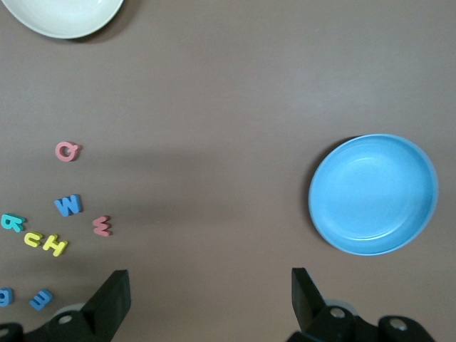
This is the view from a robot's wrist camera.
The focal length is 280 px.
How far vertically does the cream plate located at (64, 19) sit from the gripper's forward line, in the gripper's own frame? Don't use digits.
Twenty-six centimetres up
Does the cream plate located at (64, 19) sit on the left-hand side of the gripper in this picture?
Yes
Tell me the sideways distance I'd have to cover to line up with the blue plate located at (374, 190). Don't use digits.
Twenty-five centimetres right
